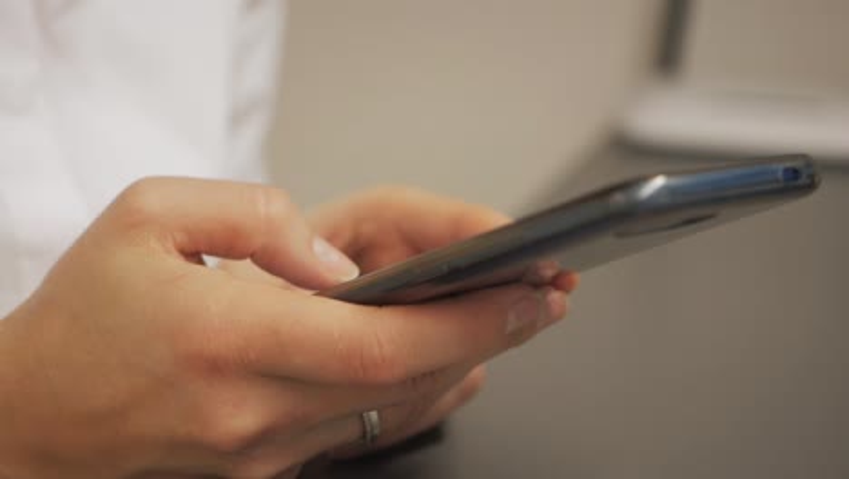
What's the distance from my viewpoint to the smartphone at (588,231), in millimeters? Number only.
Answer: 326
